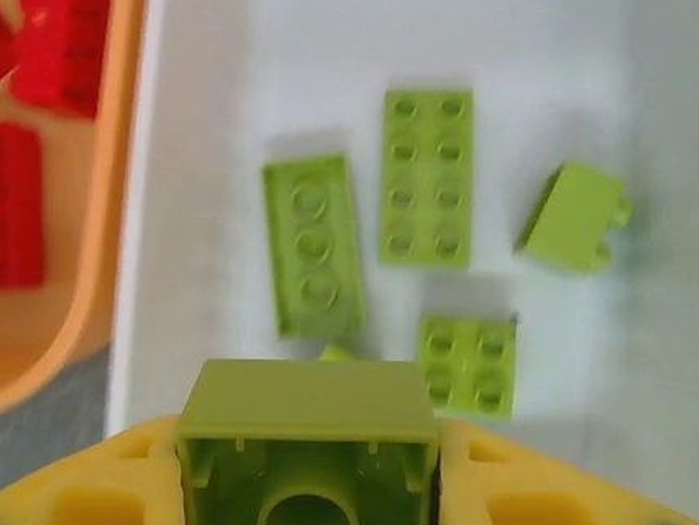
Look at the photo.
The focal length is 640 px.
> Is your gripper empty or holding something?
Holding a green brick
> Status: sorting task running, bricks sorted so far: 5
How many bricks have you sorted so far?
5 bricks
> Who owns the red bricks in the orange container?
I can't tell who owns them from the photo.
> How far does the camera sit from point 497,102?
0.233 meters
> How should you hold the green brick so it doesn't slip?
Grip it firmly by opposite sides
